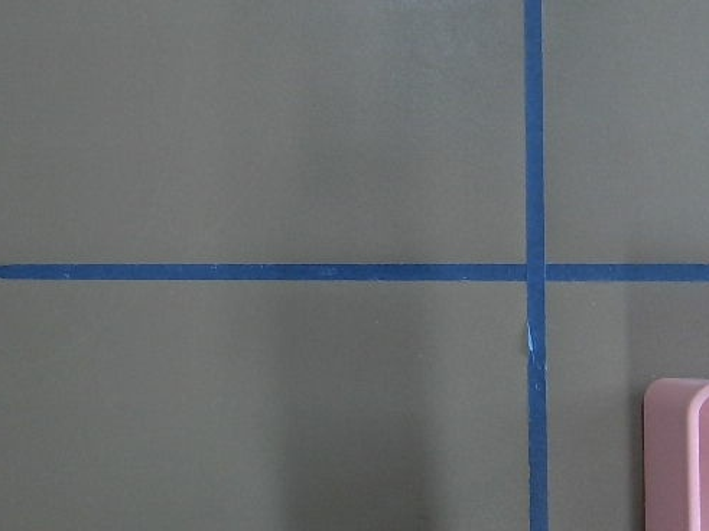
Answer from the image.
Q: In this picture, how far from the camera is point x=614, y=393 (inches)? Return JSON.
A: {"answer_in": 14.7}
Q: If I'm looking through this camera, how far away is point x=130, y=332 (inches)? Return JSON.
A: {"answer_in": 16.5}
Q: Work out how far point x=23, y=230 is from the camera's viewpoint. In inches, please. Return JSON.
A: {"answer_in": 17.1}
